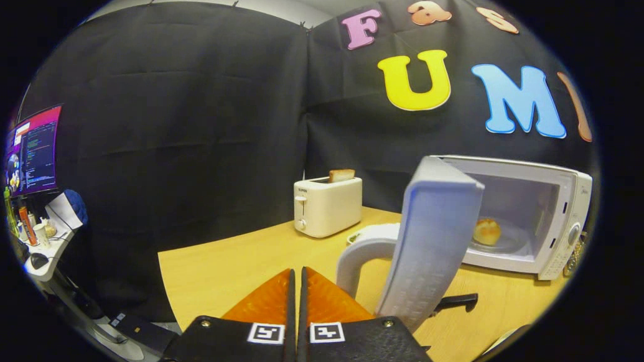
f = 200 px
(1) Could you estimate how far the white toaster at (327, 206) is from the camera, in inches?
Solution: About 20.3 in.
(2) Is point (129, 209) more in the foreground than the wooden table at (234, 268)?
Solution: No.
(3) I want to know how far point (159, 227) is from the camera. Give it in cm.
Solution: About 58.4 cm.
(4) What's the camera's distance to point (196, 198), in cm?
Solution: About 68.6 cm.
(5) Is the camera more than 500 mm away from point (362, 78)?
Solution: Yes.
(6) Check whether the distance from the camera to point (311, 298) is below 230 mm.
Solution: Yes.
